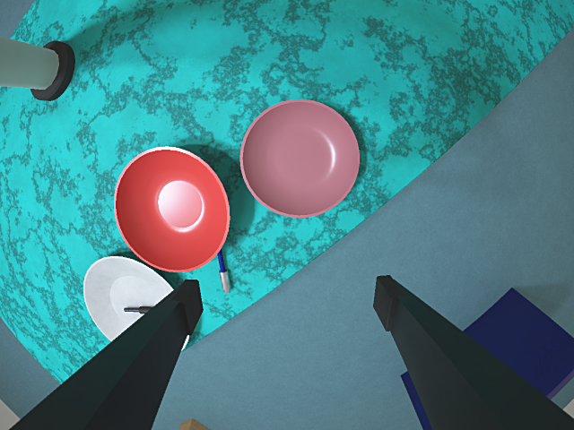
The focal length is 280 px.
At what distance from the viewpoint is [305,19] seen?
0.268m

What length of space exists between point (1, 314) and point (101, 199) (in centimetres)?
52.1

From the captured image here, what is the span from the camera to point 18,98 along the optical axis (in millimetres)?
278

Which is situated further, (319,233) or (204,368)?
(204,368)

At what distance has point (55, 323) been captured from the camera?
38.5cm

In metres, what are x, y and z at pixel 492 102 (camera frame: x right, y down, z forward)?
(0.279, -0.153, 0.287)

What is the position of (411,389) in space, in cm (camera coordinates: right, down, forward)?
(61.6, 86.5, 110.9)

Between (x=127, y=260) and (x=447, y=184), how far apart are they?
1075 mm

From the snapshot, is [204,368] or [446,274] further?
[204,368]

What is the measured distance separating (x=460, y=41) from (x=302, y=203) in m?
0.302

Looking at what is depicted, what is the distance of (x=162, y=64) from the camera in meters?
0.280

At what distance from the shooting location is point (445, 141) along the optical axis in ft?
0.996

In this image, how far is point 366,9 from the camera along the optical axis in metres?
0.262

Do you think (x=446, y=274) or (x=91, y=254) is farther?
(x=446, y=274)

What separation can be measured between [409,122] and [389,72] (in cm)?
6.4

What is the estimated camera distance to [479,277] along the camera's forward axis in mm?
1084

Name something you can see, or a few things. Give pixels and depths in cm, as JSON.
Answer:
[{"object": "plate", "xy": [121, 292], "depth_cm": 35.5}, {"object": "plug", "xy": [223, 274], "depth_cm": 33.6}, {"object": "bowl", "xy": [300, 159], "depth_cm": 30.7}]

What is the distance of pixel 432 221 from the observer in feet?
3.324
